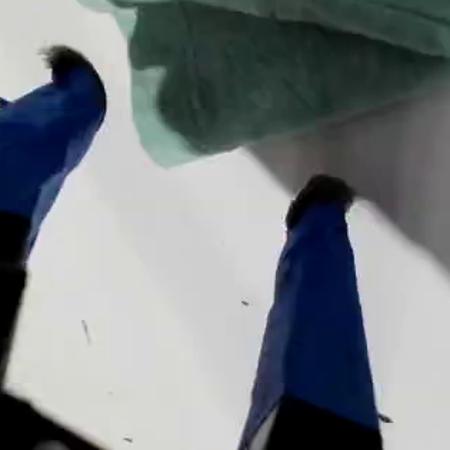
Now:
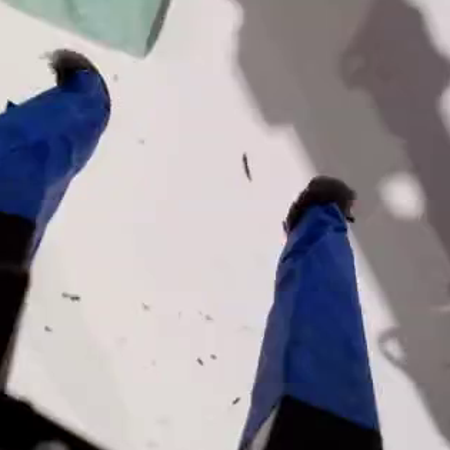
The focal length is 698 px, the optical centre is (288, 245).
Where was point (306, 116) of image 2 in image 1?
out of view
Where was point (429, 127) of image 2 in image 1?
out of view
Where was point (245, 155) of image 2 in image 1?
out of view
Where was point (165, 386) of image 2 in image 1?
out of view
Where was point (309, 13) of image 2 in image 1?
out of view
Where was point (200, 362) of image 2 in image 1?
out of view
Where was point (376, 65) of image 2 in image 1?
out of view
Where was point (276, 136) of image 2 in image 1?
out of view
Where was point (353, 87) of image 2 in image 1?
out of view
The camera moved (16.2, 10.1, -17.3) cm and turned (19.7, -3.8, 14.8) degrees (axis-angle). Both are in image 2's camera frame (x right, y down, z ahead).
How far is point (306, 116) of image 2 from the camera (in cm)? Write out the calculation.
Match in image 1: out of view, so can't triangulate
Depth ≈ 24.9 cm
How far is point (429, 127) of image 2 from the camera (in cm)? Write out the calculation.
Match in image 1: out of view, so can't triangulate
Depth ≈ 23.2 cm
